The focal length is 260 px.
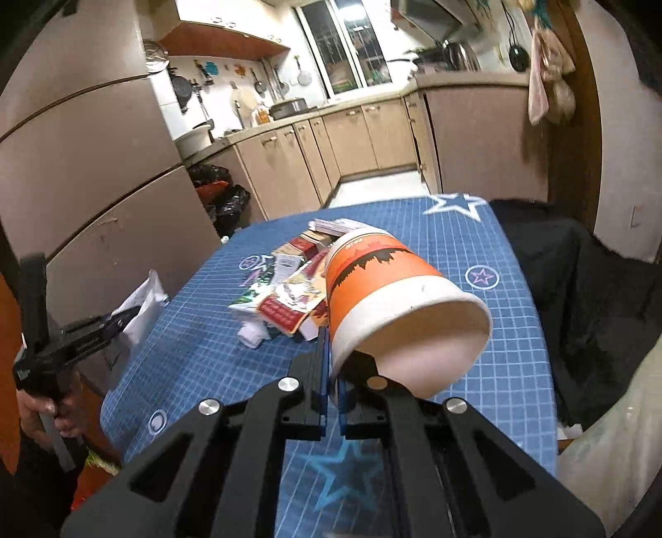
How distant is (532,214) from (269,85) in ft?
9.020

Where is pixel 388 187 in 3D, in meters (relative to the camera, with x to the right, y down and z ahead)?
(0.470, -0.729, 2.032)

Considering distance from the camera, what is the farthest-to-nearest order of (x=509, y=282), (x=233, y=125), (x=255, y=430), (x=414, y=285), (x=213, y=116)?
(x=233, y=125) > (x=213, y=116) > (x=509, y=282) > (x=414, y=285) > (x=255, y=430)

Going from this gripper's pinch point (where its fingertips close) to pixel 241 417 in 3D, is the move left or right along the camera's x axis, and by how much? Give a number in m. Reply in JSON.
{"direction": "left", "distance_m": 0.032}

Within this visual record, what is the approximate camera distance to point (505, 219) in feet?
2.134

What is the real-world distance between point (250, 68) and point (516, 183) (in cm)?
257.7

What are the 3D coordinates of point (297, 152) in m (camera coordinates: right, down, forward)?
(-0.240, -0.820, 1.569)

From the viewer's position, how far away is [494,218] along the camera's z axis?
33.3 centimetres

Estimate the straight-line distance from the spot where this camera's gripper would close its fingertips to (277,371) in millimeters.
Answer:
139

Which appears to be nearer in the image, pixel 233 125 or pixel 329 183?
pixel 233 125

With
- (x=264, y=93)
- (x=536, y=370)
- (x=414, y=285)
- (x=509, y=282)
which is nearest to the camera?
(x=414, y=285)

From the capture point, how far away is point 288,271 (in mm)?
324

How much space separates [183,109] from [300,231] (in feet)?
4.993

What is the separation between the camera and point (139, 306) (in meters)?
0.216

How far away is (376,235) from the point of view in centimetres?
13.9

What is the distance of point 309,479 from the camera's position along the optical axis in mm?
144

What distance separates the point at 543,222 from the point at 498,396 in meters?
0.688

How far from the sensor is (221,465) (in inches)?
2.16

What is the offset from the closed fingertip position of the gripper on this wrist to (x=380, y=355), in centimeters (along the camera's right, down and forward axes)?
(2.6, 1.1, 1.2)

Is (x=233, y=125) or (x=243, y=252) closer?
(x=243, y=252)

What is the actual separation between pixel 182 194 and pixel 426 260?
2.257 feet

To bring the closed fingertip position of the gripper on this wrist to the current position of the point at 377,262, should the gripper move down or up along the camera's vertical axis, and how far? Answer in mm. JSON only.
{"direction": "up", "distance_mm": 41}

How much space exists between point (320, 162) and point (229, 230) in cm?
114.2

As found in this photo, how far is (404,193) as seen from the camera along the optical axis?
5.999 feet

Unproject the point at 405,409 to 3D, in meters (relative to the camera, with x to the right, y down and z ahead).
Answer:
(0.022, 0.042, 0.068)

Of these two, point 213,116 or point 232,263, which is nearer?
point 232,263

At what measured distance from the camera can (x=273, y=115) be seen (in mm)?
1996
